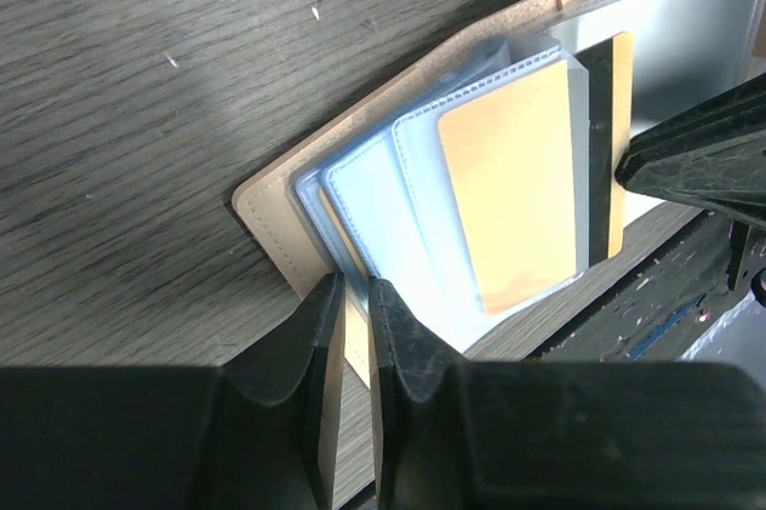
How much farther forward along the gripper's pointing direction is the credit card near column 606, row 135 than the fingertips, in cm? 3.0 cm.
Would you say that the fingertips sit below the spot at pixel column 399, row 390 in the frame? No.
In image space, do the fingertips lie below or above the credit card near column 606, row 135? Below.
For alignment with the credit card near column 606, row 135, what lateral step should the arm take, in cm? Right 7.1 cm.
